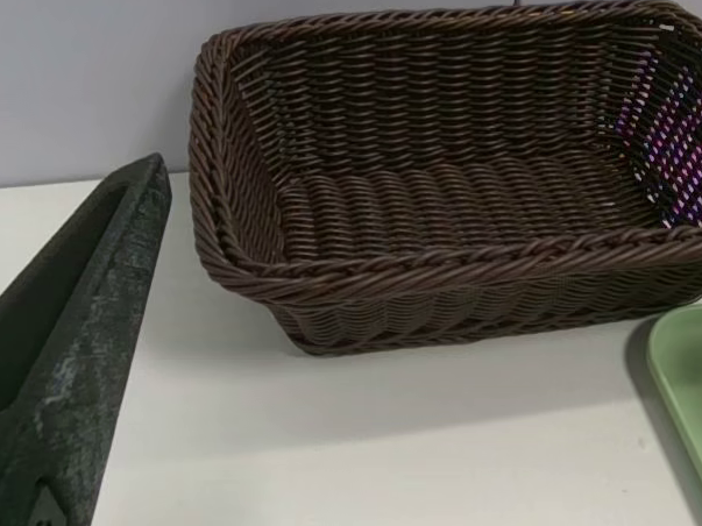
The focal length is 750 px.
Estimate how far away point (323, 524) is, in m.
0.324
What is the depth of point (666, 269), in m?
0.345
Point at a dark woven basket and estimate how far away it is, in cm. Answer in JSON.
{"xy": [463, 162], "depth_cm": 48.3}
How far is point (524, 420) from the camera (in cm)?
36.0
